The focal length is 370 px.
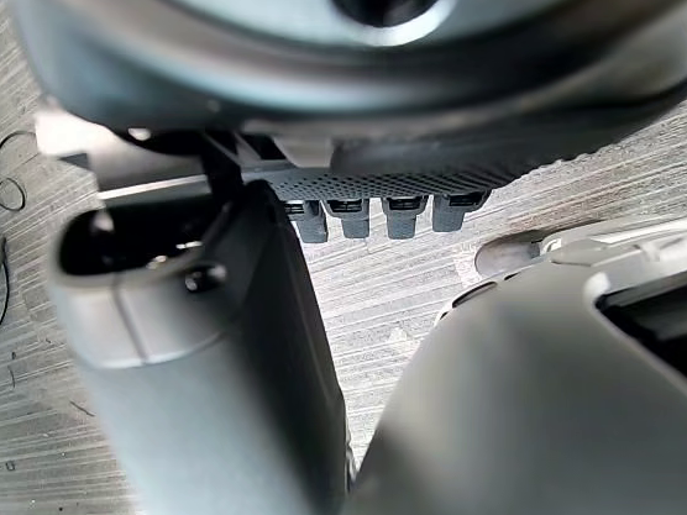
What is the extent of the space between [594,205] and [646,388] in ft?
1.837

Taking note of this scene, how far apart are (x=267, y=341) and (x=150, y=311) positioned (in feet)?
0.054

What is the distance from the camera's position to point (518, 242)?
56.6cm

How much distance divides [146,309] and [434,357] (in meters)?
0.092

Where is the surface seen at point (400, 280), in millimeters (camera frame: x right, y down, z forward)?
(104, 43, 665)

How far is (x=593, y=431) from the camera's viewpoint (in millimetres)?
79

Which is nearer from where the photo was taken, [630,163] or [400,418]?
[400,418]

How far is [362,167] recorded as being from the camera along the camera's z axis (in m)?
0.070

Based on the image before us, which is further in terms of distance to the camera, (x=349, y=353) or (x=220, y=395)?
(x=349, y=353)

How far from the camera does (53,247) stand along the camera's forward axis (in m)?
0.057

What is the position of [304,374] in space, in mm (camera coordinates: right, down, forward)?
(-7, 21, 65)

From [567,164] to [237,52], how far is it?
621mm

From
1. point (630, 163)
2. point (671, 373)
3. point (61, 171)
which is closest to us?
point (671, 373)

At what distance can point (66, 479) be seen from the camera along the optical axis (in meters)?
1.150

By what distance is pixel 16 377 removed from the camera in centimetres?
117.5

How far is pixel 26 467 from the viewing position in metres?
1.235

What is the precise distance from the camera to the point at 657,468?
2.48 inches

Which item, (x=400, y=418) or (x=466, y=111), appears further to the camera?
(x=400, y=418)

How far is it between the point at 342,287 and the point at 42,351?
95.4 cm

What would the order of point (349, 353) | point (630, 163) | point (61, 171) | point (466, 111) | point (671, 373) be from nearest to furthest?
point (466, 111) → point (671, 373) → point (630, 163) → point (349, 353) → point (61, 171)

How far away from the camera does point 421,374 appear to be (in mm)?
112

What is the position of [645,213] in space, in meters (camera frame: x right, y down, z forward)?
(0.445, -0.066, 0.522)

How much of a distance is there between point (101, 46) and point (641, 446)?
0.363ft
